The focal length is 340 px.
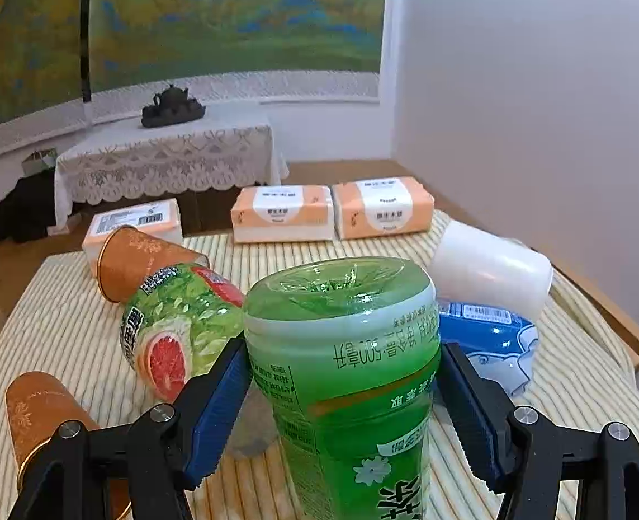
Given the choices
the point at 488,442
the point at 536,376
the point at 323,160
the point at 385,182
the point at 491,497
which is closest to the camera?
the point at 488,442

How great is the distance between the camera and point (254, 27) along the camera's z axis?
4.288ft

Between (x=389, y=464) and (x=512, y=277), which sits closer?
(x=389, y=464)

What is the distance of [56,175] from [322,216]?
0.95 m

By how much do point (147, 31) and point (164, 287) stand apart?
163.0cm

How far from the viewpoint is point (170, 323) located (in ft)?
0.53

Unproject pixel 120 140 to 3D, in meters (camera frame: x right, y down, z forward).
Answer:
(-0.631, -0.367, 0.902)

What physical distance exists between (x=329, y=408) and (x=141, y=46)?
1.74 meters

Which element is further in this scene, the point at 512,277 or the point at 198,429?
the point at 512,277

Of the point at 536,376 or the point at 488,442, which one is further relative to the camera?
the point at 536,376

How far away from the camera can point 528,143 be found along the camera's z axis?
2.785ft

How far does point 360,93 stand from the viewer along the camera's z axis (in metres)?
1.59

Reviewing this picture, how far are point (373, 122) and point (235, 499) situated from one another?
1788 millimetres

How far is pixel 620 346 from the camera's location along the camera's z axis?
244mm

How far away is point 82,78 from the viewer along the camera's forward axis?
1.18 meters

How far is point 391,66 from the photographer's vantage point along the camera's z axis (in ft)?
5.05

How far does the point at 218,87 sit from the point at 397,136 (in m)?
0.94

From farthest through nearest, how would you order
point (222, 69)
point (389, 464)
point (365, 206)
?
1. point (222, 69)
2. point (365, 206)
3. point (389, 464)

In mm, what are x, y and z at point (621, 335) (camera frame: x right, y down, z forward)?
(354, 93, 282)

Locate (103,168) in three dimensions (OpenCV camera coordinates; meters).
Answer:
(-0.656, -0.269, 0.863)

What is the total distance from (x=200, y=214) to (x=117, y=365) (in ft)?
2.92

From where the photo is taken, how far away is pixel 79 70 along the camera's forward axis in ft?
3.80

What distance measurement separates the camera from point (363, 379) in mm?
83
